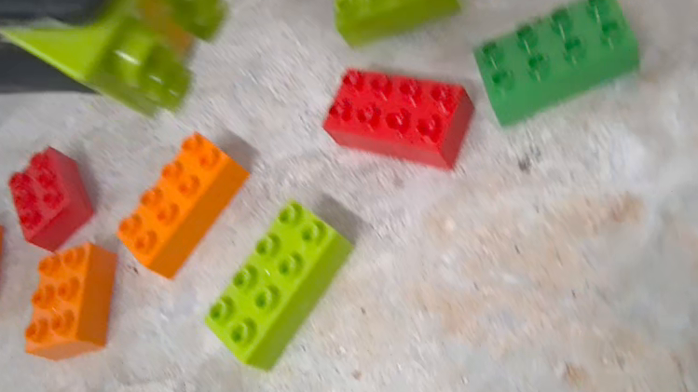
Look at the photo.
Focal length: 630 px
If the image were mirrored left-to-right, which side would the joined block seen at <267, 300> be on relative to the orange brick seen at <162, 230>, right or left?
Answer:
left
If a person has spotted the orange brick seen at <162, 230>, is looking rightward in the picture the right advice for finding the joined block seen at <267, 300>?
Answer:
yes
